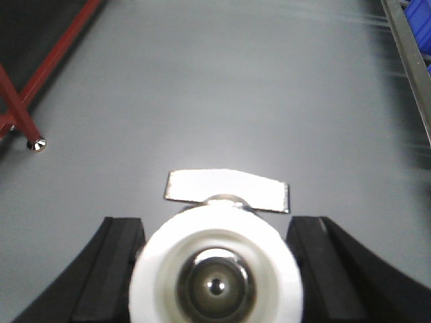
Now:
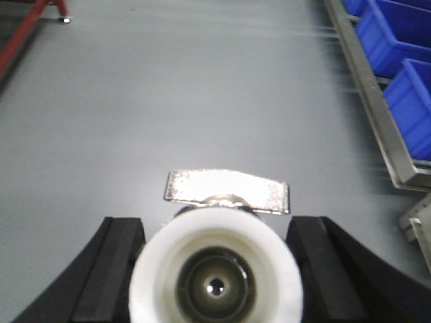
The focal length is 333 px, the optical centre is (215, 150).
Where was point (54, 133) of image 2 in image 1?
[120, 98]
